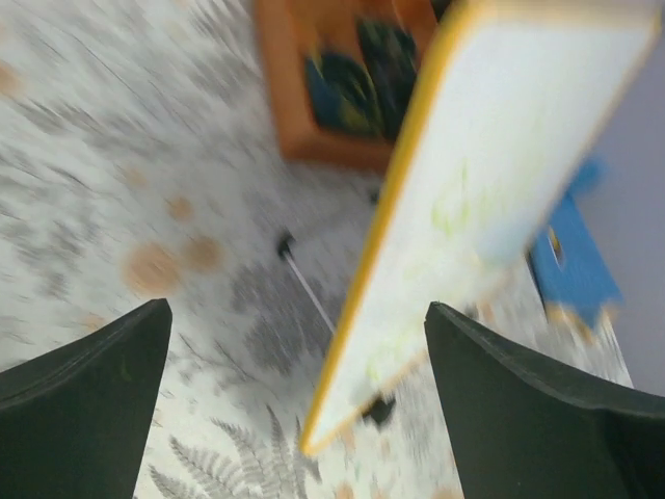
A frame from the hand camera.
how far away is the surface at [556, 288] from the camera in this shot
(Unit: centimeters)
62.0 centimeters

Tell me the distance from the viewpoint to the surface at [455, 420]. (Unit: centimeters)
12.3 centimeters

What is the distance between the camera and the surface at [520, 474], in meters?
0.087 meters

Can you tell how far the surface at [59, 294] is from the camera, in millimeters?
257 millimeters

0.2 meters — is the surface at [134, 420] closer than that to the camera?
Yes

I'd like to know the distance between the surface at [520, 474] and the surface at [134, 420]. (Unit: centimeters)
9.2 centimeters

